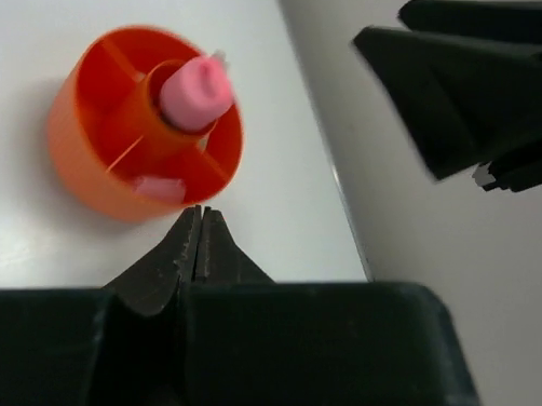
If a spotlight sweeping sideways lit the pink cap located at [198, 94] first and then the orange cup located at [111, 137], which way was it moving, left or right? Left.
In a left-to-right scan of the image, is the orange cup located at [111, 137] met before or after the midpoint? Before.
